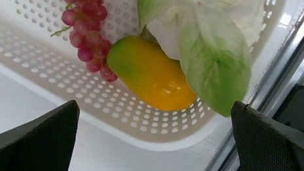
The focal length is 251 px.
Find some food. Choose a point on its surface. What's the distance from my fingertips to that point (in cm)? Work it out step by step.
Where the fingertips would meet: at (154, 110), depth ≈ 14.9 cm
Food: at (148, 76), depth ≈ 27.4 cm
Ahead = object depth - fingertip depth = 27.4 - 14.9 = 12.5 cm
Right of the fingertips ≈ -0.7 cm
Down from the fingertips ≈ -2.4 cm
Straight-line distance = √(ahead² + right² + down²) = √(12.5² + (-0.7)² + (-2.4)²) = 12.7 cm
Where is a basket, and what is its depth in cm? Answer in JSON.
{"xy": [0, 21], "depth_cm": 32.6}
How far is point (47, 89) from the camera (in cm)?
27.6
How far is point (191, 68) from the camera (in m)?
0.215
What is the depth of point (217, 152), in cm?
36.3
